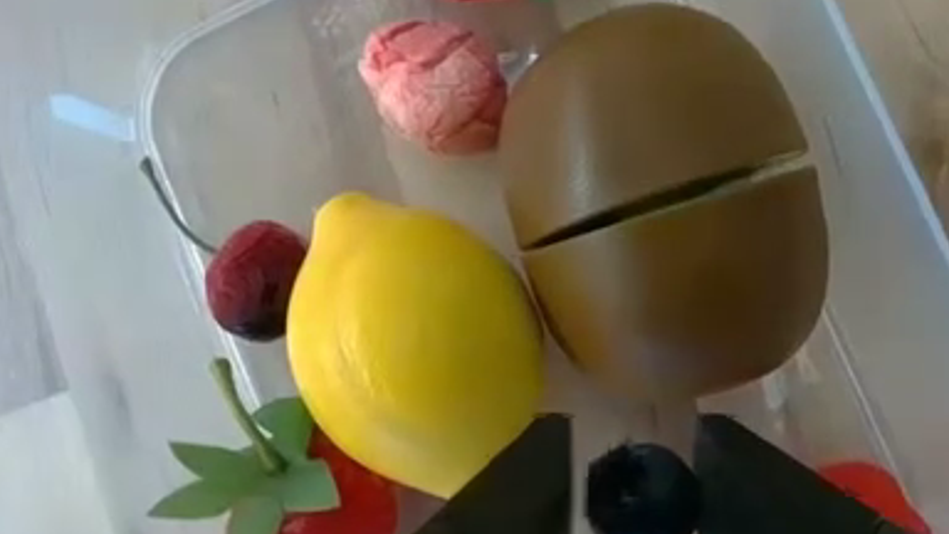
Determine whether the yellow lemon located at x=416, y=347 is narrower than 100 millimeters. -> Yes
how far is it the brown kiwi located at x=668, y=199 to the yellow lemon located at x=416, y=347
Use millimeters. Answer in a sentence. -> The direct distance between the brown kiwi located at x=668, y=199 and the yellow lemon located at x=416, y=347 works out to 46 millimeters.
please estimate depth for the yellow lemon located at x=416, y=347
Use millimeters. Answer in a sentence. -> The yellow lemon located at x=416, y=347 is at a depth of 128 millimeters.
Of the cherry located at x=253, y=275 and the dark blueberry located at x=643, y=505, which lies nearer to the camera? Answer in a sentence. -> Of the dark blueberry located at x=643, y=505 and the cherry located at x=253, y=275, the one nearer the lens is the dark blueberry.
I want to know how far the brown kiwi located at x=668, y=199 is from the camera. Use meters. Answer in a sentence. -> Along the camera's viewing axis, the brown kiwi located at x=668, y=199 is 0.119 meters out.
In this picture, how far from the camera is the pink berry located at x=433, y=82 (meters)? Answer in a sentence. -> Seen from the camera, the pink berry located at x=433, y=82 lies at a depth of 0.143 meters.
